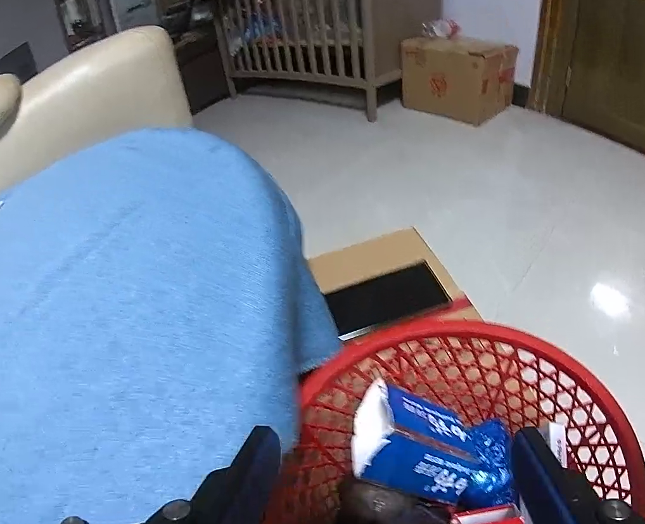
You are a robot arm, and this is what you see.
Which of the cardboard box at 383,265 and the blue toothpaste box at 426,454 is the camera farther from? The cardboard box is further.
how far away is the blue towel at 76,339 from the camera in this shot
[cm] Looks like 25 centimeters.
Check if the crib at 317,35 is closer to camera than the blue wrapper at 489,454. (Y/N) N
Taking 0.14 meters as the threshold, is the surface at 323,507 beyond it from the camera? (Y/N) Y
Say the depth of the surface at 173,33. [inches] About 122 inches from the camera.
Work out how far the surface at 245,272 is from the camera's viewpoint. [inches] I'd estimate 10 inches.
